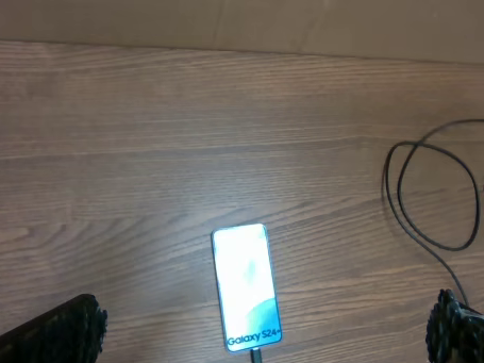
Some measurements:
**How much does the phone at pixel (250, 309) measure along its longest side? Report lengths in cm. Leave out the unit.**
16

